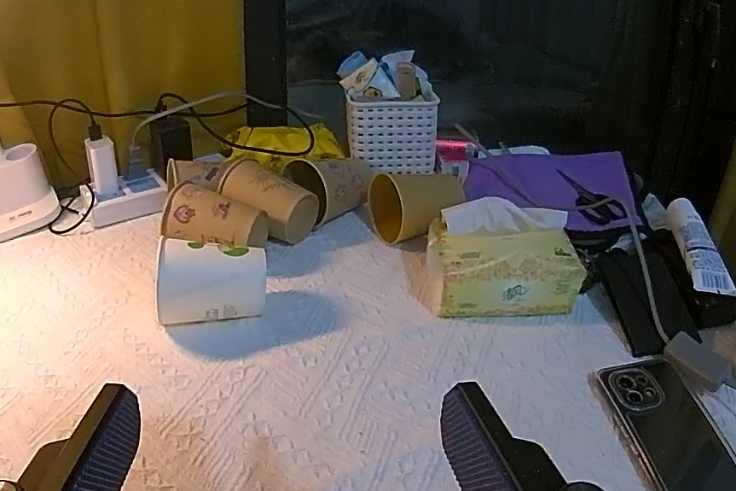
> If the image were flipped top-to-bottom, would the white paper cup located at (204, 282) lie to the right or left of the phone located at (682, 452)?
left
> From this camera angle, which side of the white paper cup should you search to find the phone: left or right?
right
